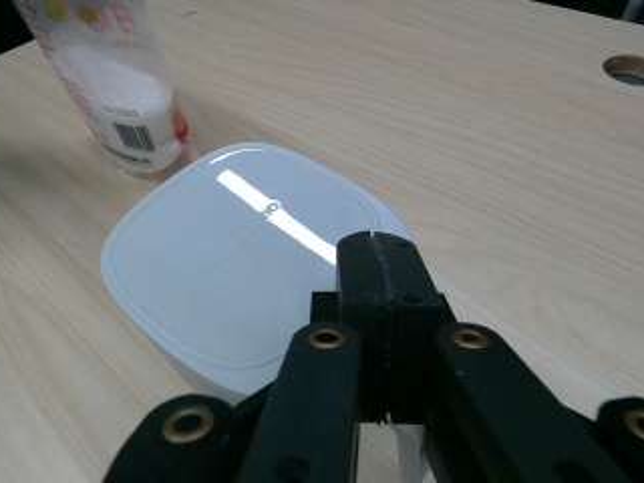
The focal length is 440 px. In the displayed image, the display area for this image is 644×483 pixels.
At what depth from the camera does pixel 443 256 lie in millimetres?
261

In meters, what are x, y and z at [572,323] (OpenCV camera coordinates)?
(0.133, 0.043, 0.227)

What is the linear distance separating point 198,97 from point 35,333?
0.234m

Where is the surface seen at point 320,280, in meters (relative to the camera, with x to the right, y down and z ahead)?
(0.000, 0.010, 0.117)

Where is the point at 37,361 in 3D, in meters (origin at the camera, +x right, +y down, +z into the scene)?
(-0.156, 0.066, 0.242)

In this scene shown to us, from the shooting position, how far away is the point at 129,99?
0.870 feet

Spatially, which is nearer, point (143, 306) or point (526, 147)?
point (143, 306)

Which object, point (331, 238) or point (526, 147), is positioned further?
point (526, 147)

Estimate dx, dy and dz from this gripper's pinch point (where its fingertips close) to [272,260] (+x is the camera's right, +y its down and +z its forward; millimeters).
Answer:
(-25, -1, 7)

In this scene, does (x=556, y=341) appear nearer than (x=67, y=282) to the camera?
Yes

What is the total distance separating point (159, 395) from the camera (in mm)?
223

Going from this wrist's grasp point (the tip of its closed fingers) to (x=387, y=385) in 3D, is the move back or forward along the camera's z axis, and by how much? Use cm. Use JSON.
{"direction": "back", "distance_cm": 3.2}

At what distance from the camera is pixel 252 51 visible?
0.435m

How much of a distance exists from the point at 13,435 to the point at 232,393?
0.191 m

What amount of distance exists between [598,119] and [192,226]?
13.03 inches

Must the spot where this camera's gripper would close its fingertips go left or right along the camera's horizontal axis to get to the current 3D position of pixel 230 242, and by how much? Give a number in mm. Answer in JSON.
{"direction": "left", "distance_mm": 37}

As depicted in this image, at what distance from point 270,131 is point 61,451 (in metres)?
0.250

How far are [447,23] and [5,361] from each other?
461mm

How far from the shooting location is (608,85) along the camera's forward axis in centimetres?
35.2

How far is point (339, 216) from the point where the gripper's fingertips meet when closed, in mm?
25

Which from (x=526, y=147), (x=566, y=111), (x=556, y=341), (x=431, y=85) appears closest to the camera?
(x=556, y=341)

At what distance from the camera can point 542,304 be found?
235mm

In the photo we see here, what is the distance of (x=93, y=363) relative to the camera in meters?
0.238

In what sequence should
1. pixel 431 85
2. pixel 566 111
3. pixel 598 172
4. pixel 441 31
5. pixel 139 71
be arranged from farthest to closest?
pixel 441 31 > pixel 431 85 > pixel 566 111 > pixel 598 172 > pixel 139 71

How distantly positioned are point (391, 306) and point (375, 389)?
0.016m

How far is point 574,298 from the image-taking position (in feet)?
0.771

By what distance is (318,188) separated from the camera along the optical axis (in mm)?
138
